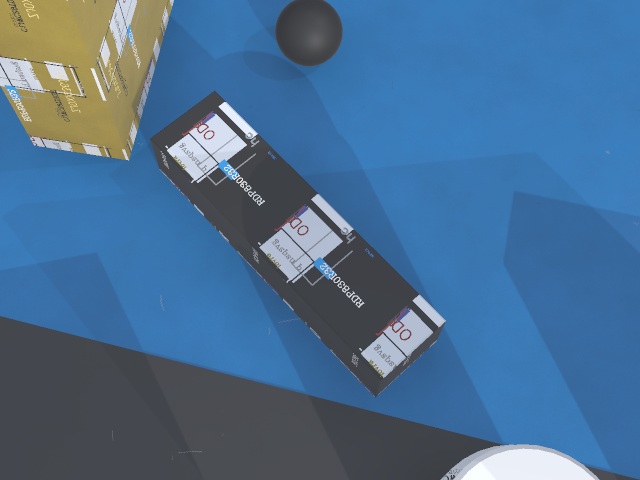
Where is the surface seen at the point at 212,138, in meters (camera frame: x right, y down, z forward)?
(-0.057, -0.054, 0.481)

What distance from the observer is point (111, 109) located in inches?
18.42

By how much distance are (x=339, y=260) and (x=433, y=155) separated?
0.105 meters

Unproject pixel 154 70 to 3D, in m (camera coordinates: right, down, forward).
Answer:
(-0.099, -0.102, 0.541)

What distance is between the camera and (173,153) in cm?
47.8

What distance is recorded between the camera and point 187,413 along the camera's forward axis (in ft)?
1.511

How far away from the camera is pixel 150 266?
49.2 cm

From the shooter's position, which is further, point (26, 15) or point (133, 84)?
point (133, 84)

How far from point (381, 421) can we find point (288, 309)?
7.7 centimetres

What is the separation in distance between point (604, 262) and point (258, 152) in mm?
199

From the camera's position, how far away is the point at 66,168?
0.515 m

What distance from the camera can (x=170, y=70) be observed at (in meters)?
0.541

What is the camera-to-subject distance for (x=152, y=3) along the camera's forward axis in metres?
0.513

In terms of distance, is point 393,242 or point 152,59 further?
point 152,59

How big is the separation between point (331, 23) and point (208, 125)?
96mm

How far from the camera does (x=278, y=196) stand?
46.9cm
